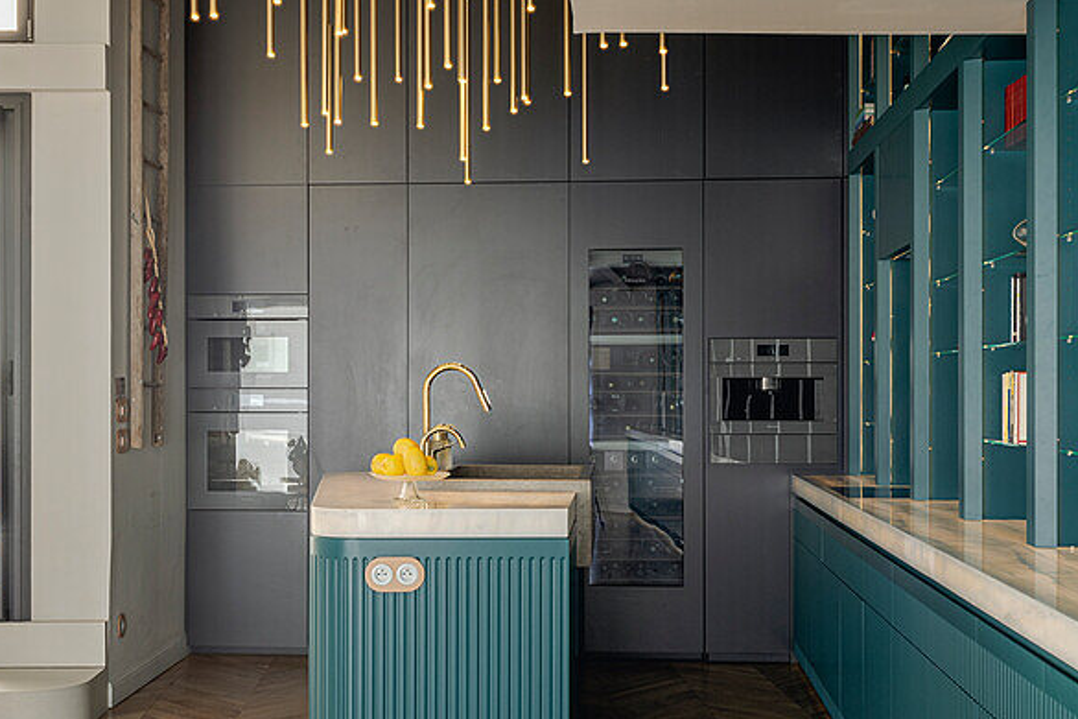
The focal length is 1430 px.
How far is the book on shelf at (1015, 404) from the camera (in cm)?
471.5
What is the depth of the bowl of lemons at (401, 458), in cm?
502.3
